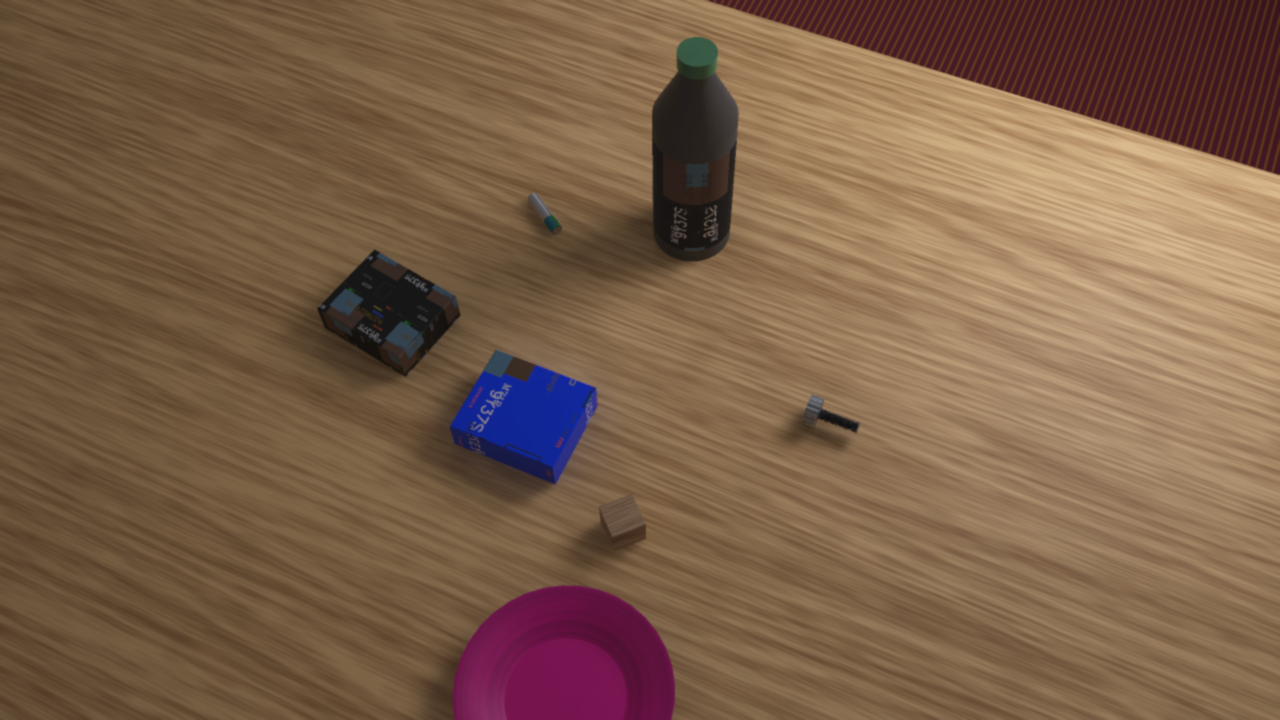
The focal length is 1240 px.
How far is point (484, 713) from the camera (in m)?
0.843
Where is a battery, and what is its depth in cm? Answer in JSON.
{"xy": [544, 213], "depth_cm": 107.3}
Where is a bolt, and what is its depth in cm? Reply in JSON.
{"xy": [826, 416], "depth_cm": 95.7}
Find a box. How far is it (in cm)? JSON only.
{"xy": [524, 416], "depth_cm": 94.5}
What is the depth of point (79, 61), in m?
1.194
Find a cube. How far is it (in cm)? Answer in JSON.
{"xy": [622, 522], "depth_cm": 90.0}
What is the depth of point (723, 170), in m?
0.969
